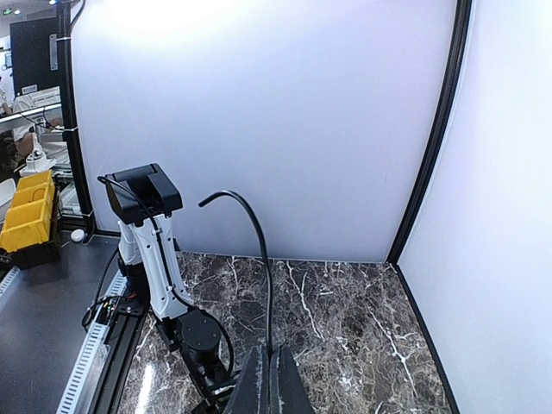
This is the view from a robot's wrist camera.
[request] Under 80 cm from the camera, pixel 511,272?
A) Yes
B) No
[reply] A) Yes
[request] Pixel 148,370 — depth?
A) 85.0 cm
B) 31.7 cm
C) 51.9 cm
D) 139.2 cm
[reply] C) 51.9 cm
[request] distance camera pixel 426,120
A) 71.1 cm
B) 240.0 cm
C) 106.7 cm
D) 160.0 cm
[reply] A) 71.1 cm
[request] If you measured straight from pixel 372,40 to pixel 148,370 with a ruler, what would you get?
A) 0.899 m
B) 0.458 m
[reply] A) 0.899 m
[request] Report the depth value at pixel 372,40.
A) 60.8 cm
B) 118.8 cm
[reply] A) 60.8 cm
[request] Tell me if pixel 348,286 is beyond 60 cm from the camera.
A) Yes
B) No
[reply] A) Yes
